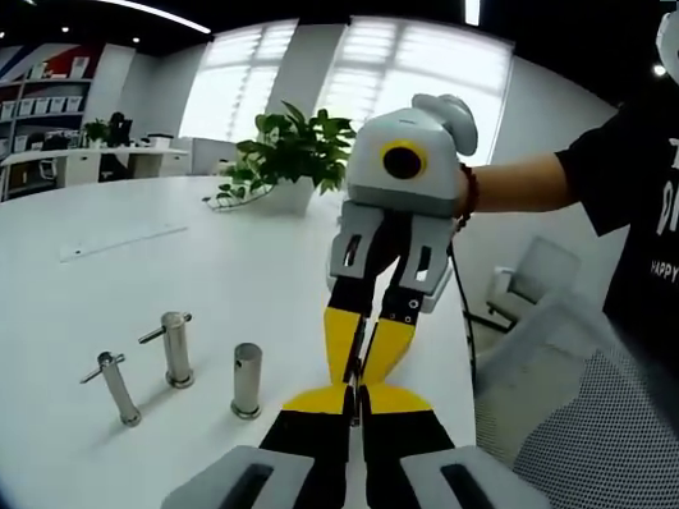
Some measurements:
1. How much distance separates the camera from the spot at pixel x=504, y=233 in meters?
2.12 m
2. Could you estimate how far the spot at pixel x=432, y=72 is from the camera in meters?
2.12 m
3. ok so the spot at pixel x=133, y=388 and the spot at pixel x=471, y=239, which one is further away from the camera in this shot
the spot at pixel x=471, y=239
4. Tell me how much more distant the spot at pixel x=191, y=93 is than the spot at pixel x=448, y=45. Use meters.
1.47 m
